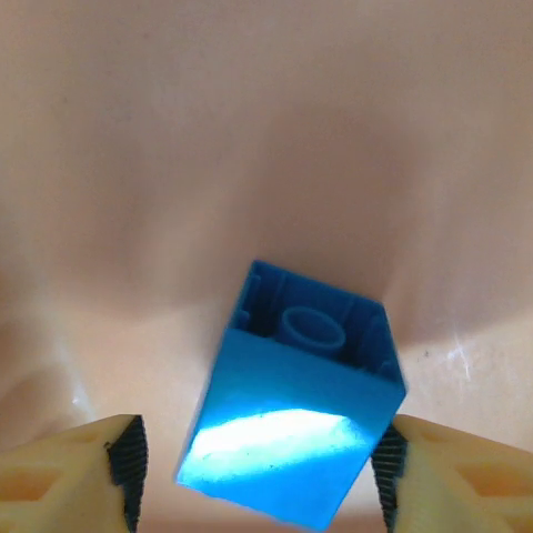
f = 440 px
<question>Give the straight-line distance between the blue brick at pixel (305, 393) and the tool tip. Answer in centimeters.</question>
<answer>2.6 centimeters from the fingertips.</answer>
